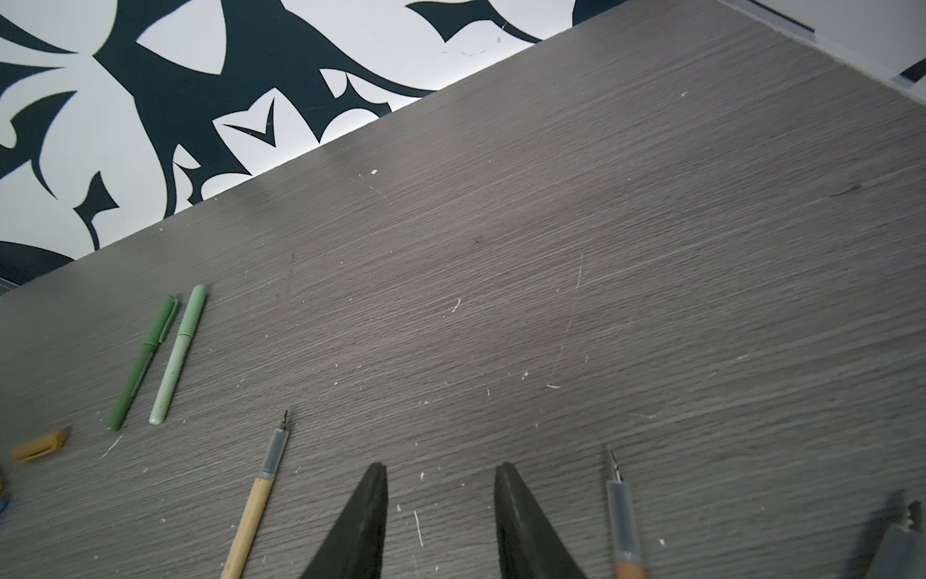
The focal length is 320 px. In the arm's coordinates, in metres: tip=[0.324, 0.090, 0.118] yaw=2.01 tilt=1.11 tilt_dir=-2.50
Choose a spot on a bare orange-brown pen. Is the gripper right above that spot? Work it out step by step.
Bare orange-brown pen: at (621, 512)
Where the gripper would land: (512, 503)
Error right in the picture ≈ 0.053 m
Error up in the picture ≈ -0.005 m
Picture right, in the arm's axes = (cos(yaw), sin(yaw)) = (cos(2.01), sin(2.01)) = (-0.425, 0.905)
Picture up, in the arm's axes = (-sin(yaw), cos(yaw)) = (-0.905, -0.425)
Move = error right × picture right + error up × picture up = 0.053 × (-0.425, 0.905) + (-0.005) × (-0.905, -0.425) = (-0.018, 0.050) m
Goal = tip + move = (0.324, 0.090) + (-0.018, 0.050) = (0.306, 0.140) m
Length of the move = √((-0.018)² + 0.050²) = 0.053 m
Lined up (within 0.02 m)? 0.053 ≥ 0.02, so no
